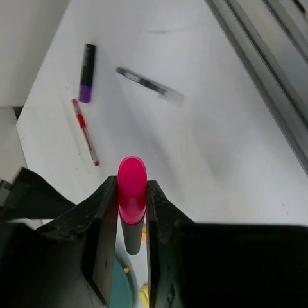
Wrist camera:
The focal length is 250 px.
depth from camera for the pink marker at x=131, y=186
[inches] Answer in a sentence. The pink marker at x=131, y=186 sits 5.0 inches from the camera.
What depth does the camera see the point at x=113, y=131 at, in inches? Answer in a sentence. In this image, the depth of the point at x=113, y=131 is roughly 17.3 inches.
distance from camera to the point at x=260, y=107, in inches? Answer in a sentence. From where the picture was taken, the point at x=260, y=107 is about 10.4 inches away.
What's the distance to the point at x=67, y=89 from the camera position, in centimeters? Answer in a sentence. The estimated depth of the point at x=67, y=89 from the camera is 54.3 centimeters.
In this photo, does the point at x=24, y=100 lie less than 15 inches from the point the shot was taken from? no
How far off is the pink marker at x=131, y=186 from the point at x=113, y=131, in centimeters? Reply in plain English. Straight-line distance, the point at x=113, y=131 to the pink marker at x=131, y=186: 32.3 centimeters.
